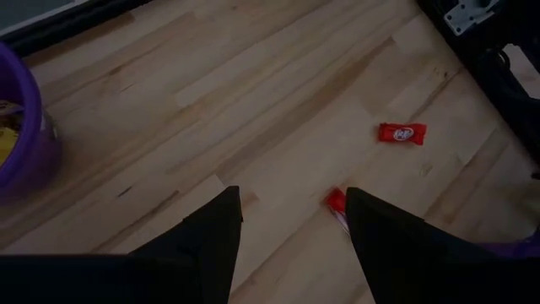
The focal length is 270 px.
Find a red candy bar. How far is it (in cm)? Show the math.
Location: (394, 133)
Edges: (379, 130), (424, 134)
Span in the image = sqrt((424 - 379)^2 + (134 - 130)^2) = 45 px
Real span: about 7.6 cm
Depth = focal length * real span / span in the image = 270 * 7.6 / 45 = 45.6 cm
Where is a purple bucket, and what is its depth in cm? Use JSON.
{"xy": [30, 165], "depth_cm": 22.1}
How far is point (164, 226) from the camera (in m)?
0.34
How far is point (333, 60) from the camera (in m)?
0.46
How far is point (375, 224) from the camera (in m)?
0.08
